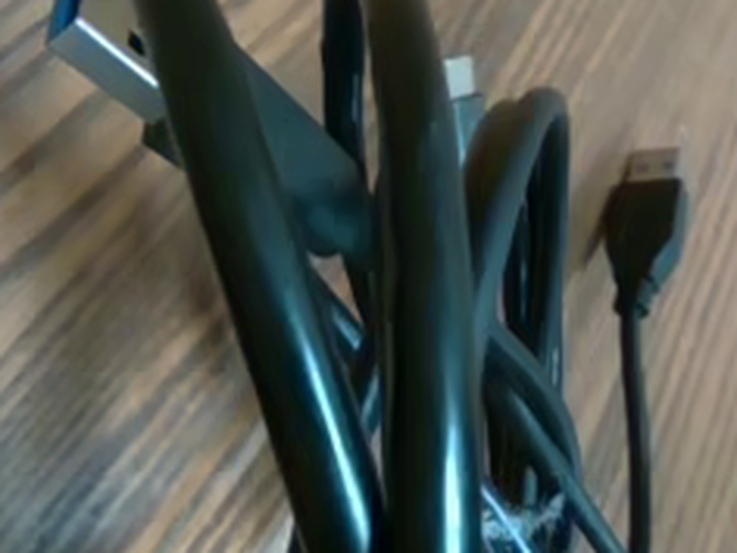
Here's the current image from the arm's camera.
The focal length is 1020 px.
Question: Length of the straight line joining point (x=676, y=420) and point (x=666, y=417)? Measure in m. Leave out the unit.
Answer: 0.004

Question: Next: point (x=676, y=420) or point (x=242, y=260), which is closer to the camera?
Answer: point (x=242, y=260)

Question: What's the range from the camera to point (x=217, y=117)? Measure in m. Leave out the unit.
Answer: 0.068

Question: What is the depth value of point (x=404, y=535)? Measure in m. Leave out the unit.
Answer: 0.071

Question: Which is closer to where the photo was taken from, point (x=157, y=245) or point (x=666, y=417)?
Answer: point (x=157, y=245)

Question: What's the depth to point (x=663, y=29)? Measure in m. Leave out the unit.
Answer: 0.257

